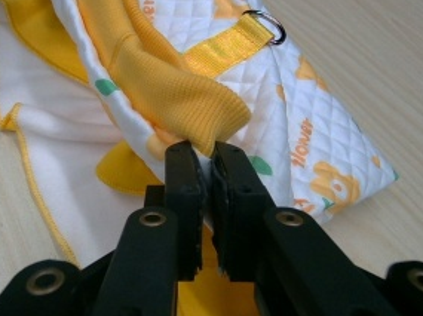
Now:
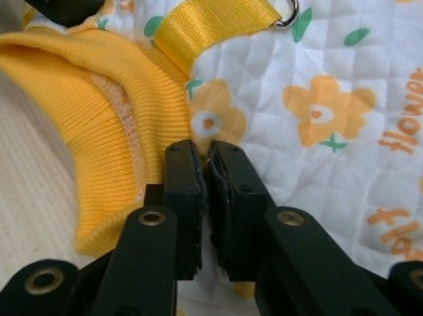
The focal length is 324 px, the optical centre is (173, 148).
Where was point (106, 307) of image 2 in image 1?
on the gripper
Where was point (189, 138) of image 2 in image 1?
[187, 140]
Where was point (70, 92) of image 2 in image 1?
hidden
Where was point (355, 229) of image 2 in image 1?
hidden
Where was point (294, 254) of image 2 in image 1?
on the gripper
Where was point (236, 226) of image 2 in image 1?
on the gripper
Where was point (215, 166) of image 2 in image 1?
on the gripper
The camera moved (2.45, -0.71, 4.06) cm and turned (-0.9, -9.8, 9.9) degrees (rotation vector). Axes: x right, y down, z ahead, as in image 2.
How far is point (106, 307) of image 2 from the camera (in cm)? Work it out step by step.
Match in image 1: it moves with the camera, so can't triangulate
Estimated depth ≈ 4.8 cm
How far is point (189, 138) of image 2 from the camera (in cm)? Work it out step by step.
Match in image 1: (187, 140)
Lens distortion: small
Without the rotation = (187, 140) rotated by (0.9, 9.8, -9.9) degrees = (241, 127)
Shift in x = 241 - 189 = 52 px
Pixels from centre = 241 - 173 = 68 px
Depth = (focal length * move right - pixels from centre * move ahead) / shift = (324 * 2.45 - 68 * 4.06) / 52 = (793.8 - 276.08) / 52 = 517.72 / 52 = 10.0 cm
